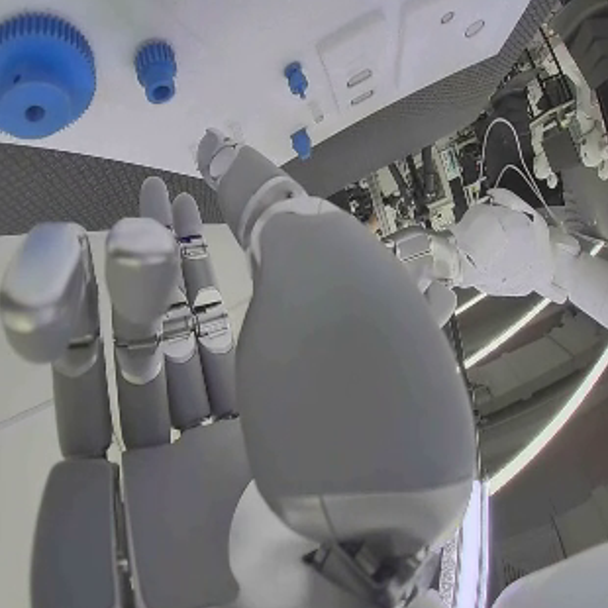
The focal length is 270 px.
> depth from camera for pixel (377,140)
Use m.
0.418 m.
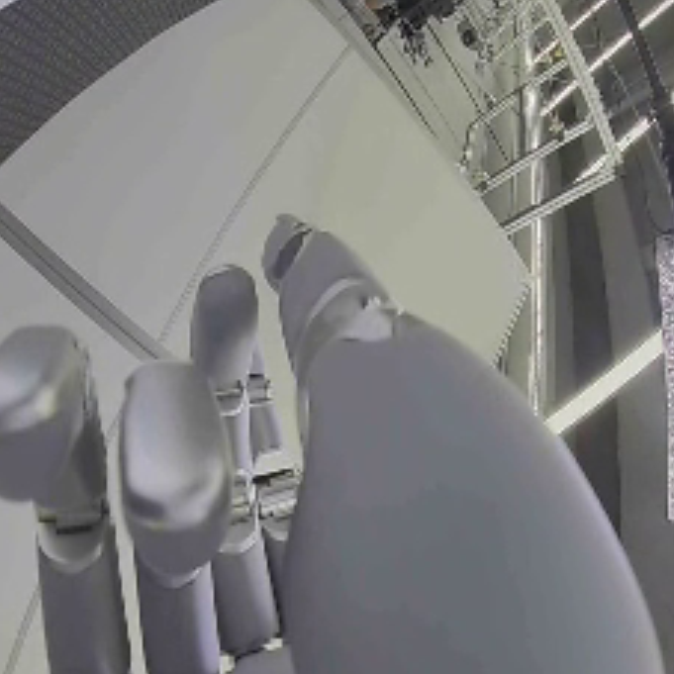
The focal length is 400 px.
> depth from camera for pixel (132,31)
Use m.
0.307 m.
